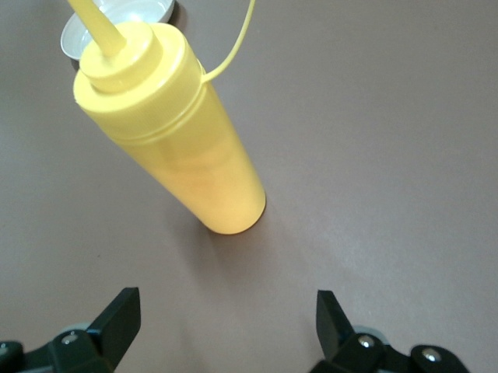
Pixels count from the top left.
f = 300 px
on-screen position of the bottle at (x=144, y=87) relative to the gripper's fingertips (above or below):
above
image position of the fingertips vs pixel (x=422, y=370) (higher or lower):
higher
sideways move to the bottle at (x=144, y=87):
left: 0.034 metres
